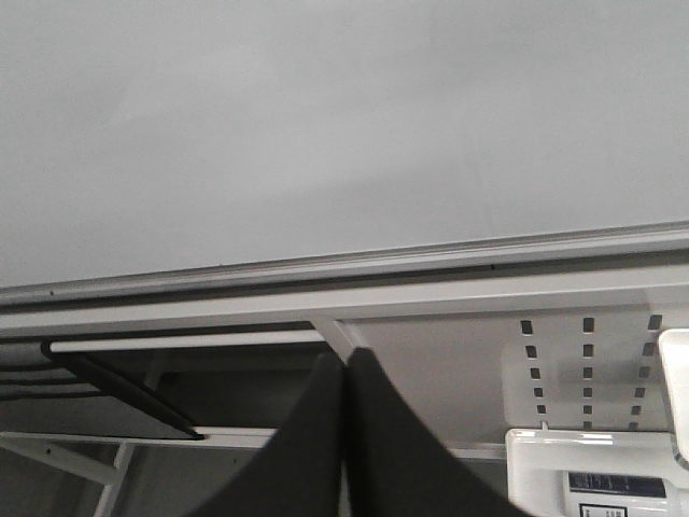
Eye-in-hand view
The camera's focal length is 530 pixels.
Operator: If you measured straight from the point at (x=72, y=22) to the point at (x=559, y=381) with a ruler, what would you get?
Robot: 433mm
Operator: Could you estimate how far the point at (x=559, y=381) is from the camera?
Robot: 458mm
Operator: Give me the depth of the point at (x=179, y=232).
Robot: 324mm
